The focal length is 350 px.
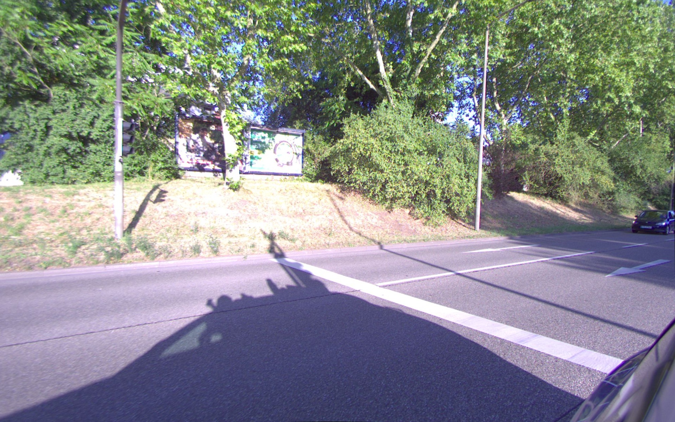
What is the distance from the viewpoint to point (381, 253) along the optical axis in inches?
396

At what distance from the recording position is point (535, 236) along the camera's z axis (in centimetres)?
1629

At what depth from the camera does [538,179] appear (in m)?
32.7

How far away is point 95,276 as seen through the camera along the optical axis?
6591 millimetres

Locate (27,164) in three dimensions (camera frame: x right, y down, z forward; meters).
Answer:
(-13.36, -1.79, 15.26)

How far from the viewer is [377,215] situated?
54.0 feet

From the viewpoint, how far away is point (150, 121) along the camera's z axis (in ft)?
61.7

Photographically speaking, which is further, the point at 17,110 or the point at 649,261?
the point at 17,110

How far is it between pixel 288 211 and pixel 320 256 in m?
5.16

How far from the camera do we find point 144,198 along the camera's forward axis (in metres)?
12.0

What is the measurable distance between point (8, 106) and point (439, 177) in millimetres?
19117

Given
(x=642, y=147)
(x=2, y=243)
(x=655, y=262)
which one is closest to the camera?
(x=2, y=243)

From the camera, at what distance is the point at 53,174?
50.6ft

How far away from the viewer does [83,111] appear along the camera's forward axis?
15014mm

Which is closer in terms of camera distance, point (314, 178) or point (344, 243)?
point (344, 243)

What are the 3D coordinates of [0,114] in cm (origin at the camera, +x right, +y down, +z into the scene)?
(-1392, -373, 1461)

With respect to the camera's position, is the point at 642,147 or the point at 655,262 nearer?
the point at 655,262

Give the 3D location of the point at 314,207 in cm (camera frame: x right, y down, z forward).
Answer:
(-82, 3, 1545)

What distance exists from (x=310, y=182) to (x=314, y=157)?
14.2 ft

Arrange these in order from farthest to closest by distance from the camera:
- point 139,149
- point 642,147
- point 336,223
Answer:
1. point 642,147
2. point 139,149
3. point 336,223

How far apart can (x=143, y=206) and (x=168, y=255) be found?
439 cm

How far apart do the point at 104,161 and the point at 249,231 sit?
926cm

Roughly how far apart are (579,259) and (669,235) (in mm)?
13600
